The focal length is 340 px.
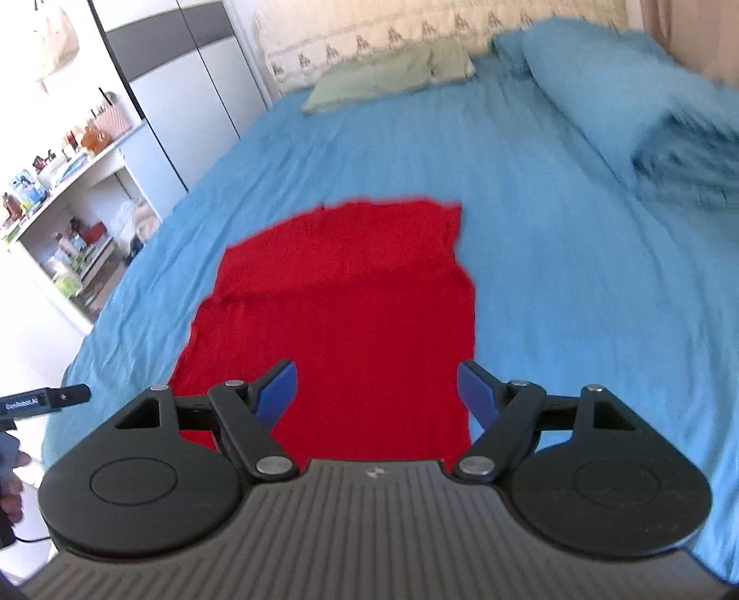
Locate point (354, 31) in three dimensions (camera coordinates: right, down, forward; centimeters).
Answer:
(-9.6, -118.3, 120.8)

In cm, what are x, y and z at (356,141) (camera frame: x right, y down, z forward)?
(-4.8, -39.3, 82.0)

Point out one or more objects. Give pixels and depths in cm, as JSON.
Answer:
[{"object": "wardrobe", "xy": [184, 78], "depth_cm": 113.4}, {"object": "blue bolster", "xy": [601, 93], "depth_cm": 42.8}]

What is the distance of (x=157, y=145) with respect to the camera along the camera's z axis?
1.011 metres

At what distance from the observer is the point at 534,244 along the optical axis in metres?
0.402

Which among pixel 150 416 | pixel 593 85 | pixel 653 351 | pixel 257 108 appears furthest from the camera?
pixel 257 108

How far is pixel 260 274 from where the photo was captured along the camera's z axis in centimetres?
52.2

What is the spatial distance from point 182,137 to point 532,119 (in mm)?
1288

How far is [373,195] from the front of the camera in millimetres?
600

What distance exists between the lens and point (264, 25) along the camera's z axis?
4.150 feet

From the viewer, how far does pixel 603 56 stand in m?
0.432

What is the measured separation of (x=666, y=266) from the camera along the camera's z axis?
305mm

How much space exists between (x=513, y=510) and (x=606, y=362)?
0.979ft

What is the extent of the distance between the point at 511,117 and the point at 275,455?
0.866 meters

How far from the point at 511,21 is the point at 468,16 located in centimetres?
18.7

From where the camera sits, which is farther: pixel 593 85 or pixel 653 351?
pixel 593 85

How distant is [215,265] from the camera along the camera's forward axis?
23.67 inches

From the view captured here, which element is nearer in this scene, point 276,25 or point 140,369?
point 140,369
